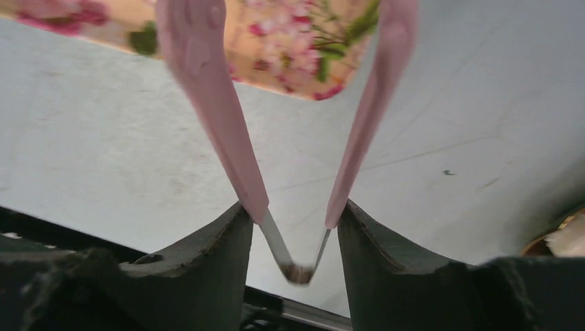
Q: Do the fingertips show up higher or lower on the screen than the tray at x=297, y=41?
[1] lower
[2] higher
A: 1
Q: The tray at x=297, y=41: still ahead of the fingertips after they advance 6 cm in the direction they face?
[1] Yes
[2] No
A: 1
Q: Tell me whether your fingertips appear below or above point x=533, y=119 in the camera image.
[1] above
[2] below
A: 2
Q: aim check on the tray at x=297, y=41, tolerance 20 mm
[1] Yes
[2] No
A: 2
